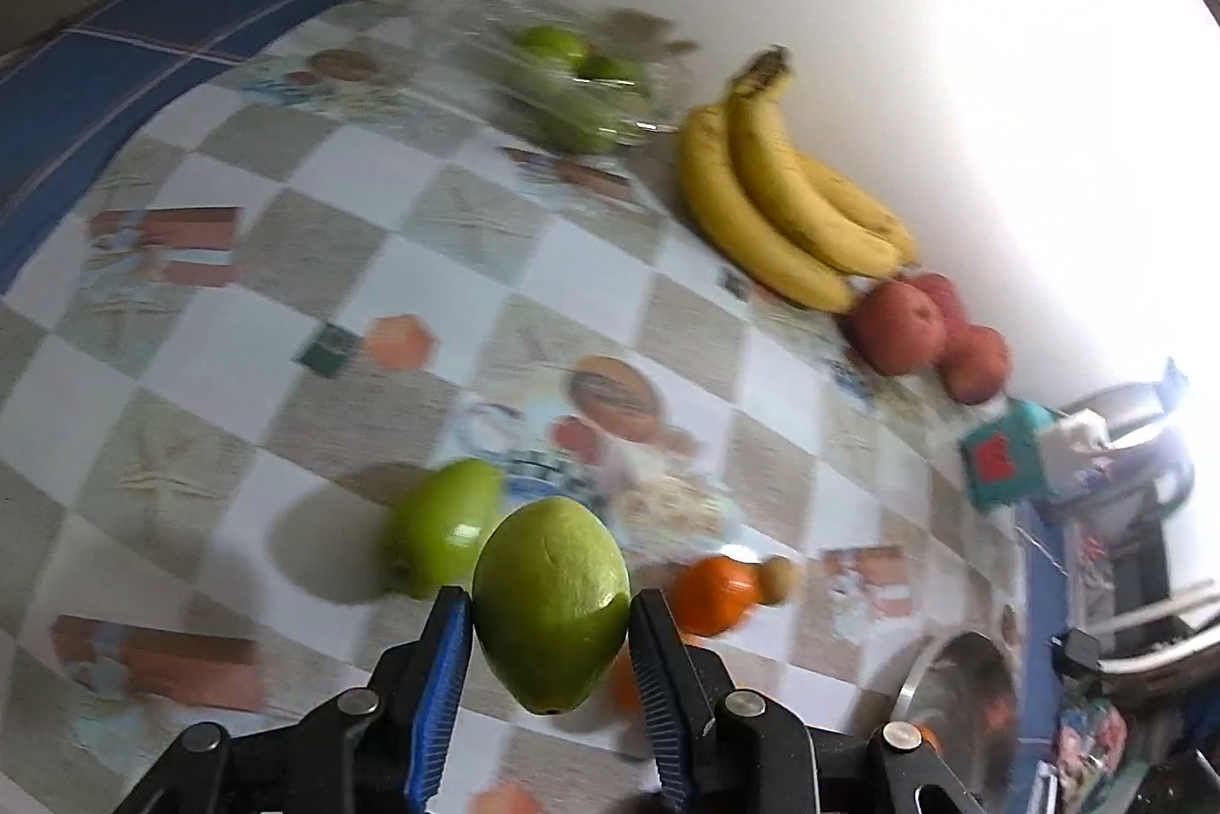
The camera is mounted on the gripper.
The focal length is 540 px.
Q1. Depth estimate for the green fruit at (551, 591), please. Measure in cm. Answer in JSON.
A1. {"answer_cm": 10.8}

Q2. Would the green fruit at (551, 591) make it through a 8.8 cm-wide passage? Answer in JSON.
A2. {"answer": true}

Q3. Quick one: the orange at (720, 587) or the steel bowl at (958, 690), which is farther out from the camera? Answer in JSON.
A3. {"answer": "steel bowl"}

